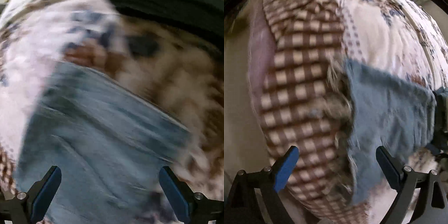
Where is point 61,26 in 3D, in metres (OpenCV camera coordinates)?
(-0.117, -0.207, 0.259)

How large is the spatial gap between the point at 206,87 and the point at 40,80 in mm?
323

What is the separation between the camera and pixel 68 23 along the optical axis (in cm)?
25.2

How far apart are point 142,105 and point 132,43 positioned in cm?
10.4

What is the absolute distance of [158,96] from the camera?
187 millimetres

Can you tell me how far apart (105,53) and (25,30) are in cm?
33.8

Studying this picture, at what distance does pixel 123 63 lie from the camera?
0.208 m

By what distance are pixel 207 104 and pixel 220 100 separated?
0.078ft

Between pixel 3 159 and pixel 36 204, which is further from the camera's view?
pixel 3 159

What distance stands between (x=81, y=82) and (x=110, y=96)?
58mm

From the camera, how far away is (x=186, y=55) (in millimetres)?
170

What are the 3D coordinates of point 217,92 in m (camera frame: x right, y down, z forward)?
(0.153, -0.034, 0.153)

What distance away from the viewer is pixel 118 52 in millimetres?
210

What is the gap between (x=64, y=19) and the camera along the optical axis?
25.6 cm

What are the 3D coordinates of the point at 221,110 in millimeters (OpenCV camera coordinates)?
(160, -9, 149)

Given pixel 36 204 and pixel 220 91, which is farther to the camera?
pixel 220 91

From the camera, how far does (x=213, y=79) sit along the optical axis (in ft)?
0.507

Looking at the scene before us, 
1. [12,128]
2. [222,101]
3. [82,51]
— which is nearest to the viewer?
[222,101]

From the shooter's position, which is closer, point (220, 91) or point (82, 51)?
point (220, 91)

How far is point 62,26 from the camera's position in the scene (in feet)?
0.844

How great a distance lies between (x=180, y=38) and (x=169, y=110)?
4.74 inches

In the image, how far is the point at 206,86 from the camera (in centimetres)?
16.0

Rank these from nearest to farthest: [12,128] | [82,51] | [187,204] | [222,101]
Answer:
[187,204], [222,101], [82,51], [12,128]
